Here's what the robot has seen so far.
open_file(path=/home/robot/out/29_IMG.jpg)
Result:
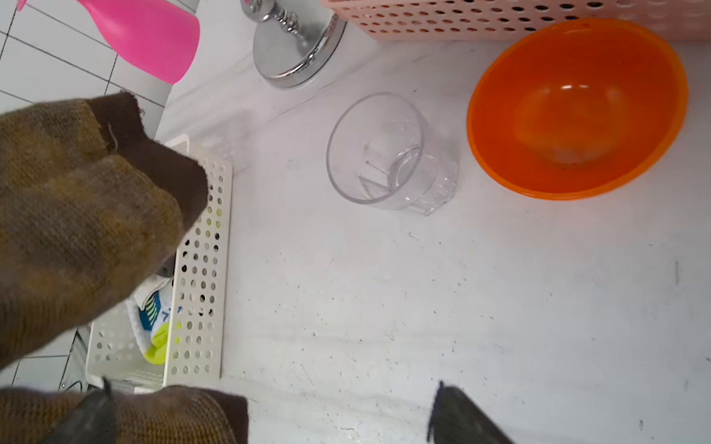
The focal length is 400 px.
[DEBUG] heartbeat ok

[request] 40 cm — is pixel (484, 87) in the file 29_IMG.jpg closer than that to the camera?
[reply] Yes
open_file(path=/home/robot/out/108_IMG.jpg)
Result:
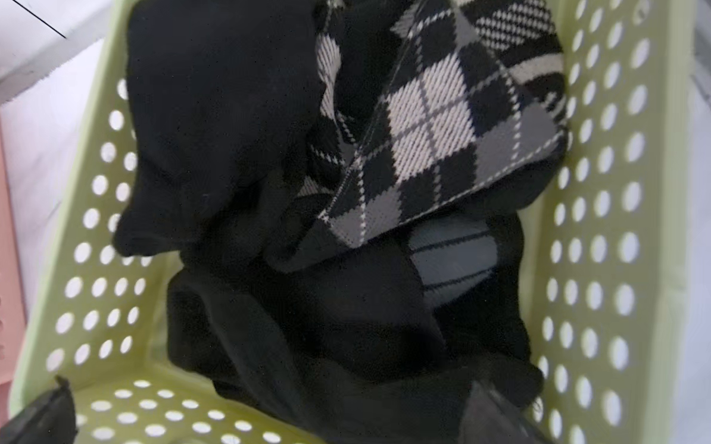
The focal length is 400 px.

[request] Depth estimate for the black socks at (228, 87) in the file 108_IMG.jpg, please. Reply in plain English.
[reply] It's 14.9 cm away.
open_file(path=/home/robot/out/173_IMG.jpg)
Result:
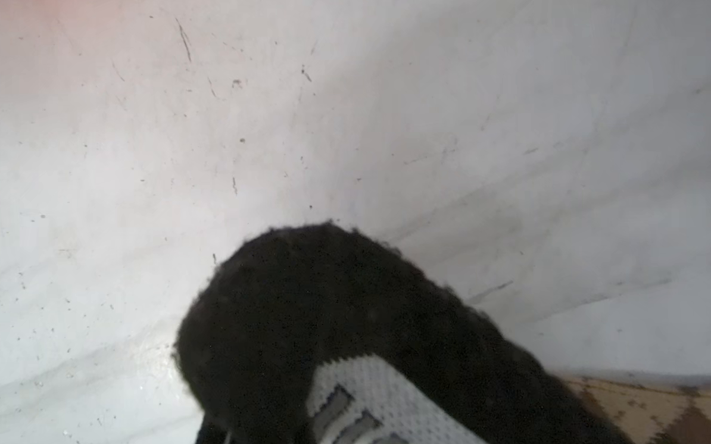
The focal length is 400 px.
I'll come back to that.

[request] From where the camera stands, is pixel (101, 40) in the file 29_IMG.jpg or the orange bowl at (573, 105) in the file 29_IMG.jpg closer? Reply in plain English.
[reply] The orange bowl at (573, 105) in the file 29_IMG.jpg is closest.
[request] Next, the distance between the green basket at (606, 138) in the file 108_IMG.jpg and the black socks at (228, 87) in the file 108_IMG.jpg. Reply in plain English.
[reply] That's roughly 13.9 cm.
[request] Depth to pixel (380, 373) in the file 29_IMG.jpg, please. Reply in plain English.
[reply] It's about 37.3 cm away.
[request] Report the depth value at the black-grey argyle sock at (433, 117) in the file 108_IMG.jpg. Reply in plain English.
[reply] That's 17.1 cm.
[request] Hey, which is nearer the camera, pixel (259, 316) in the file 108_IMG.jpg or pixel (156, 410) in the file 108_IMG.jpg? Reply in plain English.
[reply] That would be pixel (259, 316) in the file 108_IMG.jpg.
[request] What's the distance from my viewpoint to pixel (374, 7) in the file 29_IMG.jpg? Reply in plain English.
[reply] Pixel (374, 7) in the file 29_IMG.jpg sits about 35.8 cm away.
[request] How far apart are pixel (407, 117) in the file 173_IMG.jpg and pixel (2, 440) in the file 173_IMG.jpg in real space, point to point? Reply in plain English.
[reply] roughly 26.3 cm
